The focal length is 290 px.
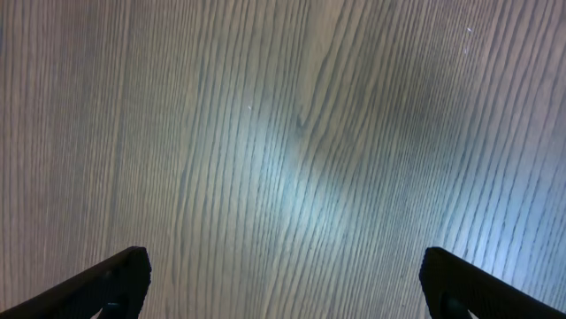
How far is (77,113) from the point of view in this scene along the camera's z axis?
0.334 m

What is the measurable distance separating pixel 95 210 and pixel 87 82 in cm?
15.1

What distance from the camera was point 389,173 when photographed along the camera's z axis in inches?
11.50

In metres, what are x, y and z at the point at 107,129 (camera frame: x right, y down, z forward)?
(-0.201, -0.033, 0.331)

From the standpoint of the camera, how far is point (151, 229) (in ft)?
1.108

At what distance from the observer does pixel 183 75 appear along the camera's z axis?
0.311 meters

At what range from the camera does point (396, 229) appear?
0.976 ft

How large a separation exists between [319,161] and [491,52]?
190mm

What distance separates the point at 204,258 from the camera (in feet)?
1.090

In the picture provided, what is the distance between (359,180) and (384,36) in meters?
0.144

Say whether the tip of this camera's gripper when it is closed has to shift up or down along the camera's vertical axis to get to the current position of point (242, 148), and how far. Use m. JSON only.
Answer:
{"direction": "up", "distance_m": 0.046}

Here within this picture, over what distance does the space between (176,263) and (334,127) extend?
241 millimetres

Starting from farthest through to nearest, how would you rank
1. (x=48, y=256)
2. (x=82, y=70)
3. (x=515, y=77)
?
(x=48, y=256)
(x=82, y=70)
(x=515, y=77)

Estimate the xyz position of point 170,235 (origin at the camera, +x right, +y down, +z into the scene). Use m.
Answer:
(-0.129, 0.090, 0.335)

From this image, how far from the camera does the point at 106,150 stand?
33.4 centimetres

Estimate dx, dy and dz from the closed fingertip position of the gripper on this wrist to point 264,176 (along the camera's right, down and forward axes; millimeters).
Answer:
(-17, -15, 216)

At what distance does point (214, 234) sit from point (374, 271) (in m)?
0.181

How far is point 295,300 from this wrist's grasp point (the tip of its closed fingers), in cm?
26.1

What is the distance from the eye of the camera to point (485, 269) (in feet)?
0.950

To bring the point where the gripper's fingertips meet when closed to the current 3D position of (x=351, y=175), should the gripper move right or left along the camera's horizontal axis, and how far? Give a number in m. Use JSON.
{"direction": "right", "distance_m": 0.074}

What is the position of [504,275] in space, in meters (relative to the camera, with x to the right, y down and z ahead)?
(0.227, 0.118, 0.288)

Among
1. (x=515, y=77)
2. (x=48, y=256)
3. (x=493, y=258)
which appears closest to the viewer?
(x=515, y=77)

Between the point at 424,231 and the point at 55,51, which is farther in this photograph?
the point at 55,51

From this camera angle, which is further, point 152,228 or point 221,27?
point 152,228

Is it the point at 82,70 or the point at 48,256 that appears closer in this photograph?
the point at 82,70

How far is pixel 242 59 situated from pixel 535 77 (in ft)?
0.918

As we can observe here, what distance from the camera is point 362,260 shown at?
1.006ft
